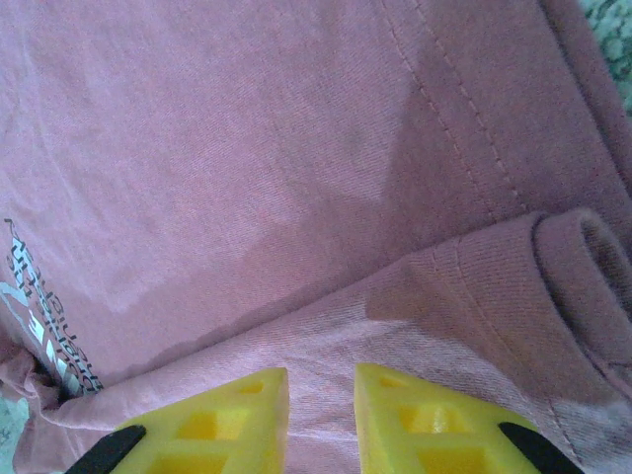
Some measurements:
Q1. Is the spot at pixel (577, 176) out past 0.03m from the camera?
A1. yes

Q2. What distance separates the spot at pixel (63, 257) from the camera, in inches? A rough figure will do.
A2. Approximately 9in.

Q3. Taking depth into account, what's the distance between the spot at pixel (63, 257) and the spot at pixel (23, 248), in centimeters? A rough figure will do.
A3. About 7cm apart.

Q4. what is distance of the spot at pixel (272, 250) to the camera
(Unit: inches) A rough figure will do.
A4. I'd estimate 5in.

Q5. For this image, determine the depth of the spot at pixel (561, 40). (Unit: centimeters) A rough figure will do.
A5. That's 6cm.

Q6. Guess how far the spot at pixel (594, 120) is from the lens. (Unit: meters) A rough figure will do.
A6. Close to 0.06m.

